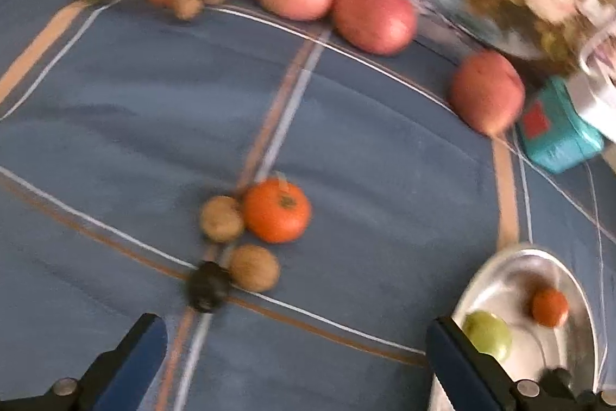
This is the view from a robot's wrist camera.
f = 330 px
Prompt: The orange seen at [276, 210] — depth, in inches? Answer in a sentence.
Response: The camera sees the orange seen at [276, 210] at a depth of 7 in.

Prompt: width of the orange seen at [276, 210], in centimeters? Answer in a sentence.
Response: The span of the orange seen at [276, 210] from edge to edge is 4 cm.

